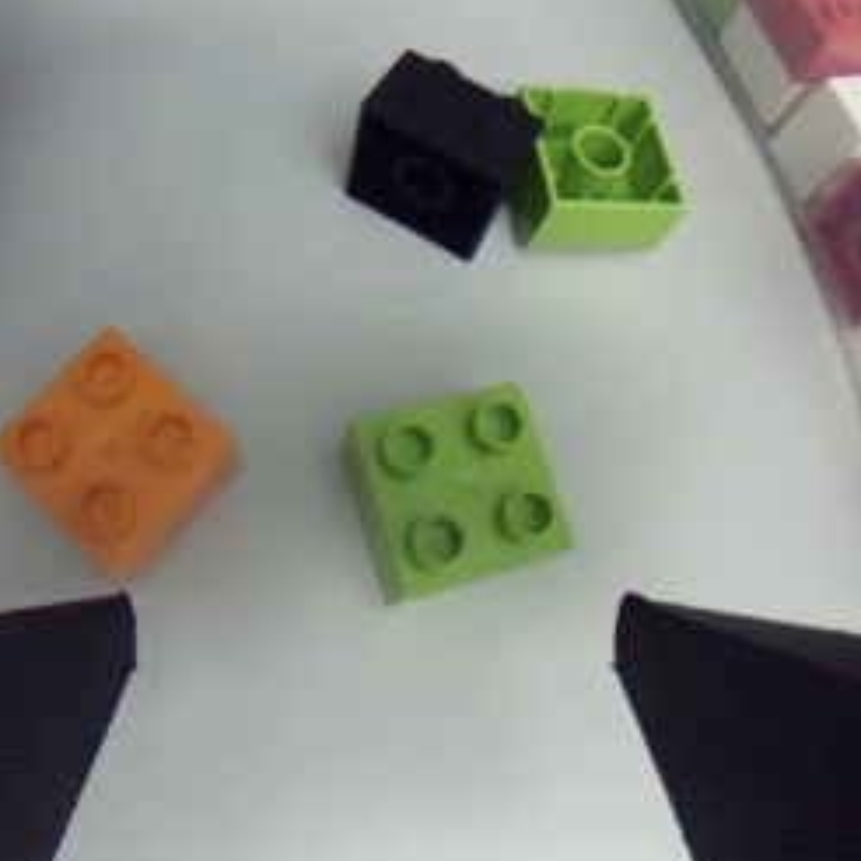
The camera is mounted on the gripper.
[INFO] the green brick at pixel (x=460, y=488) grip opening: 1.3 inches.
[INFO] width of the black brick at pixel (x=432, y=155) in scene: 1.2 inches.
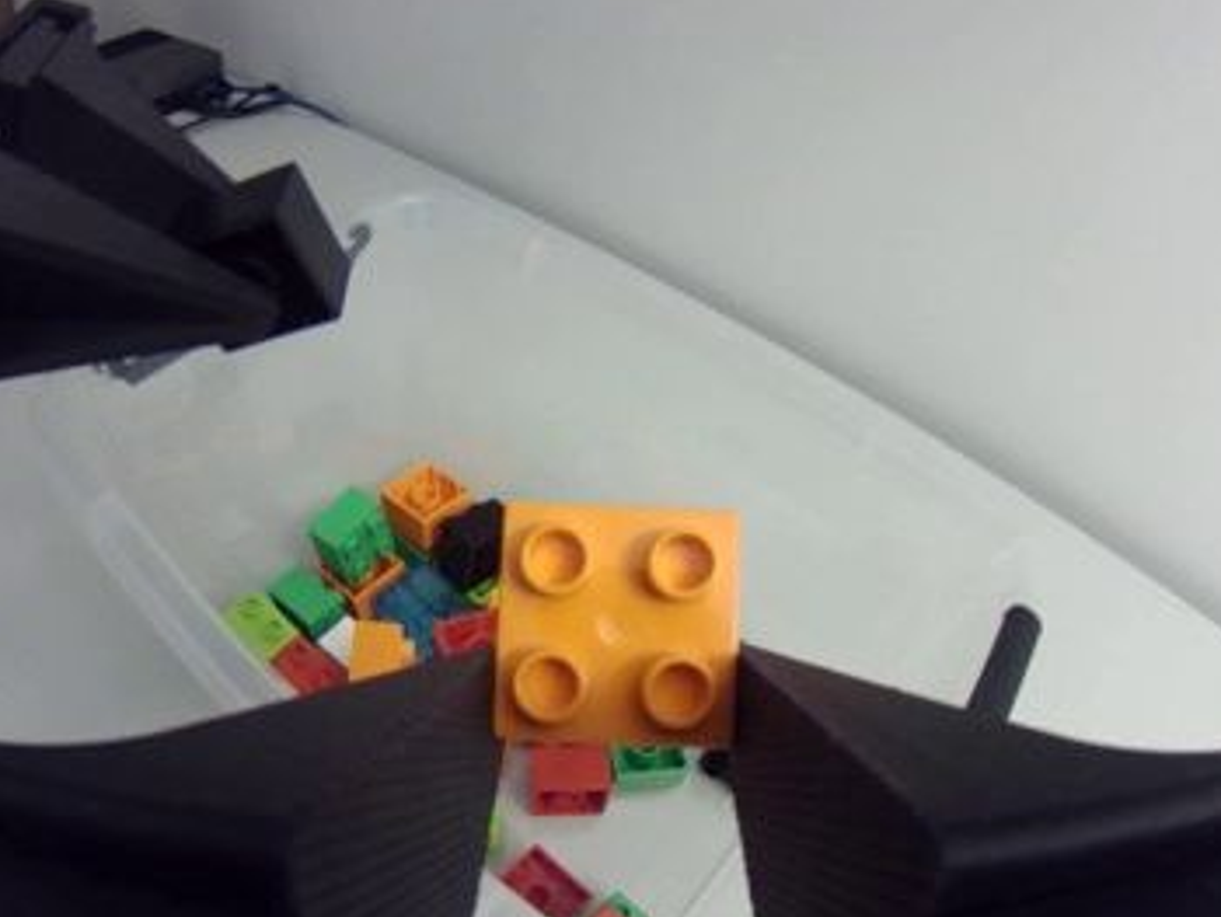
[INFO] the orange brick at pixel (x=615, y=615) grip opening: 1.1 inches.
